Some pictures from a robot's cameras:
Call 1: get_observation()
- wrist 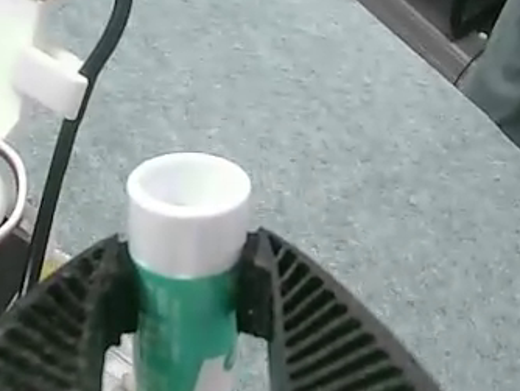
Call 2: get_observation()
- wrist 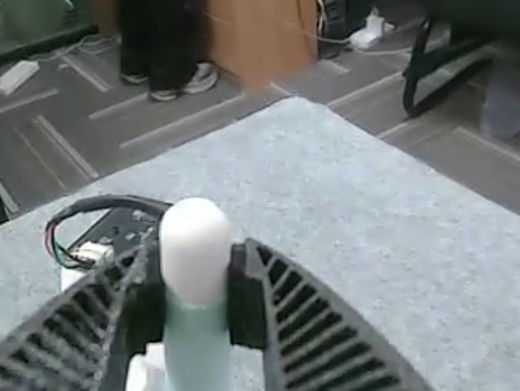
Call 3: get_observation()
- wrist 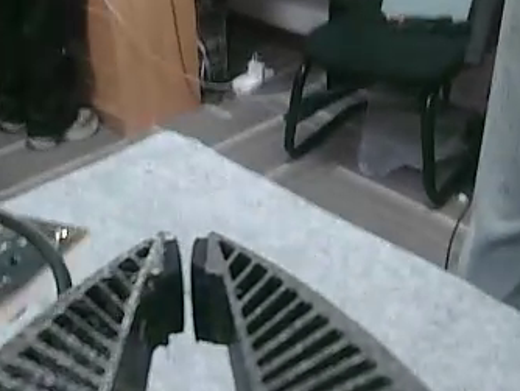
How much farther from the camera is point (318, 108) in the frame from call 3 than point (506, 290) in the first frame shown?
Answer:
1.442 metres
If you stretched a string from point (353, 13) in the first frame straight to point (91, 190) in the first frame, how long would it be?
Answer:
approx. 0.283 metres
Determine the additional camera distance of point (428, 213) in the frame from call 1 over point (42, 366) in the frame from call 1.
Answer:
approx. 0.393 metres
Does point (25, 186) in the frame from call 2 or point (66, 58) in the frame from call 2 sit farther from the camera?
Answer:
point (66, 58) in the frame from call 2
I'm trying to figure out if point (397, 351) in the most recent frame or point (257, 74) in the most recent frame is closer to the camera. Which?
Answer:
point (397, 351) in the most recent frame
